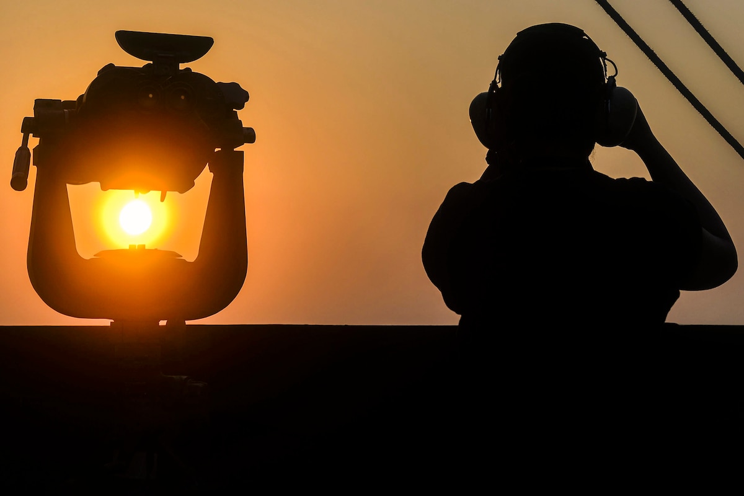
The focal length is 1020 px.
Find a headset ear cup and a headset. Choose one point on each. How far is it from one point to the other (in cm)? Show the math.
Headset ear cup: at (617, 118), depth ≈ 140.6 cm
Headset: at (606, 116), depth ≈ 139.7 cm
Difference across the image ≈ 1.6 cm
Depth difference = 140.6 − 139.7 = 0.9 cm
Straight-line distance = √(difference across the image² + depth difference²) = √(1.6² + 0.9²) = 1.8 cm
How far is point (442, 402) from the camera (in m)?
1.34
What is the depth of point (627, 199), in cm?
125.7
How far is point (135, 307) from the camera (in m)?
1.74
